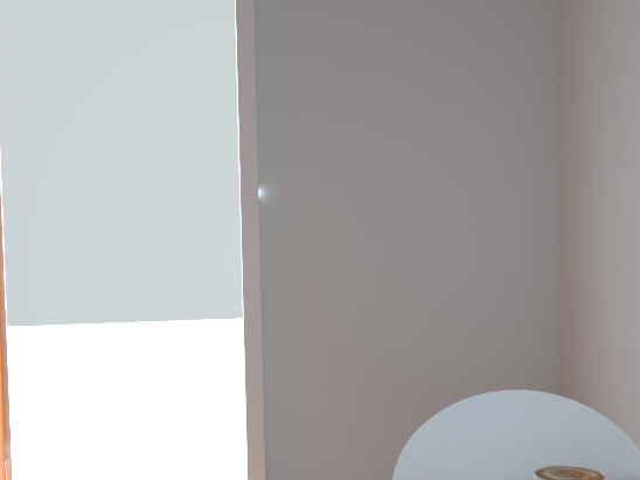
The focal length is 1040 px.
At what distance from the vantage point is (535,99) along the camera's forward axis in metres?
3.88

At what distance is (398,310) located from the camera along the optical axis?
385 cm

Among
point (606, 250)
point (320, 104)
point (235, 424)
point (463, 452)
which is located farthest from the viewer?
point (235, 424)

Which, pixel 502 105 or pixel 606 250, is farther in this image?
pixel 502 105

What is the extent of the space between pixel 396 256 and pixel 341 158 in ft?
1.36

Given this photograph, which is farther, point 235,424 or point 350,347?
point 235,424

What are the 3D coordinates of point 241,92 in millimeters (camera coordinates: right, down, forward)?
(-282, -524, 3679)

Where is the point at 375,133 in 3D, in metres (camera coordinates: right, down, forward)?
(0.20, -0.39, 3.80)

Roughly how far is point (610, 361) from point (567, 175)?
71 cm

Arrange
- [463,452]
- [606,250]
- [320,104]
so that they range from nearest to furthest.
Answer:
[463,452], [606,250], [320,104]

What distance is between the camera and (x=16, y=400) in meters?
10.9

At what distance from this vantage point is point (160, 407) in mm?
10487

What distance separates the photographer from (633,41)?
10.8ft

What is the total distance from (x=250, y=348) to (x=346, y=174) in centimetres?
72

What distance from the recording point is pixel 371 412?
3855mm

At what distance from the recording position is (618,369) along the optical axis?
347cm

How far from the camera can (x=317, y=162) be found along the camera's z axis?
377 cm

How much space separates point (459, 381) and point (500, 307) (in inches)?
12.3

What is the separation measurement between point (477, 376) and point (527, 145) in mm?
874

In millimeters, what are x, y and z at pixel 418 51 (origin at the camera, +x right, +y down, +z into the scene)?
(355, -683, 3804)

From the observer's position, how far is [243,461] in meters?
8.45

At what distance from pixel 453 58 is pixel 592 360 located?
1.18 metres

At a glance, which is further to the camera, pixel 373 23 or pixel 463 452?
pixel 373 23
